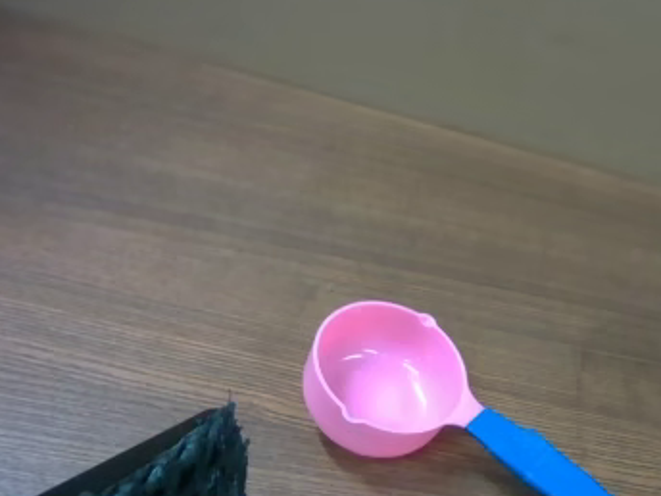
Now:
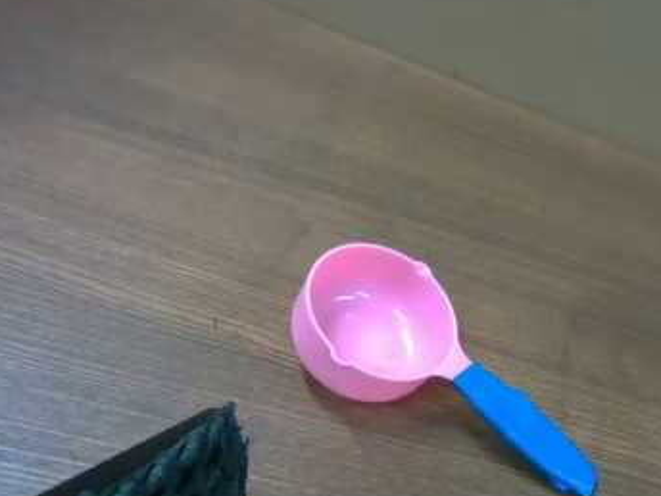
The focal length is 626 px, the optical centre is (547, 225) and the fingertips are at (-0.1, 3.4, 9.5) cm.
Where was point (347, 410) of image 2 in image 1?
[364, 468]
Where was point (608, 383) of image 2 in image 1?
[624, 414]
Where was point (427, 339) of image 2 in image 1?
[438, 388]
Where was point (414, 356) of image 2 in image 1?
[426, 407]
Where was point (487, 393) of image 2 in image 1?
[501, 436]
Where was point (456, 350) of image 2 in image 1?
[467, 397]
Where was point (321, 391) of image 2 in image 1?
[338, 451]
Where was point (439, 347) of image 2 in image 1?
[450, 395]
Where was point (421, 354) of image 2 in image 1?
[433, 404]
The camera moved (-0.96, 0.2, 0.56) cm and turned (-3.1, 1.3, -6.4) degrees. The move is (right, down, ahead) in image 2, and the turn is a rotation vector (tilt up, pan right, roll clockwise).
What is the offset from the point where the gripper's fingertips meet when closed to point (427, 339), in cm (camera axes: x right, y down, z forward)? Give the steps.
In image 1: (438, 388)
Lens distortion: small
Corrected for the turn = (438, 388) rotated by (3.1, -1.3, 6.4) degrees = (409, 339)
Parallax in x = 409 − 427 = -18 px
Pixels from centre = 409 − 547 = -138 px
Depth = (focal length × move right − pixels from centre × move ahead) / parallax = (626 × (-0.96) − (-138) × 0.56) / (-18) = (-600.96 − (-77.28)) / (-18) = -523.68 / (-18) = 29.1 cm
Right of the camera = (x − centre x) × depth / focal length = (427 − 547) × 29.1 / 626 = -5.6 cm
Down from the camera = (y − centre y) × depth / focal length = (339 − 225) × 29.1 / 626 = 5.3 cm
From the fingertips = (right, down, depth) − fingertips = (-5.6, 5.3, 29.1) − (-0.1, 3.4, 9.5) = (-5.5, 1.9, 19.6) cm
Between the fingers? no
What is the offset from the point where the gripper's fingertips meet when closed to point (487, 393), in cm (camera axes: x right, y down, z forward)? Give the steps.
In image 1: (501, 436)
Lens distortion: small
Corrected for the turn = (501, 436) rotated by (3.1, -1.3, 6.4) degrees = (467, 392)
Parallax in x = 467 − 487 = -20 px
Pixels from centre = 467 − 547 = -80 px
Depth = (focal length × move right − pixels from centre × move ahead) / parallax = (626 × (-0.96) − (-80) × 0.56) / (-20) = (-600.96 − (-44.8)) / (-20) = -556.16 / (-20) = 27.8 cm
Right of the camera = (x − centre x) × depth / focal length = (487 − 547) × 27.8 / 626 = -2.7 cm
Down from the camera = (y − centre y) × depth / focal length = (393 − 225) × 27.8 / 626 = 7.5 cm
From the fingertips = (right, down, depth) − fingertips = (-2.7, 7.5, 27.8) − (-0.1, 3.4, 9.5) = (-2.6, 4.1, 18.3) cm
Between the fingers? no
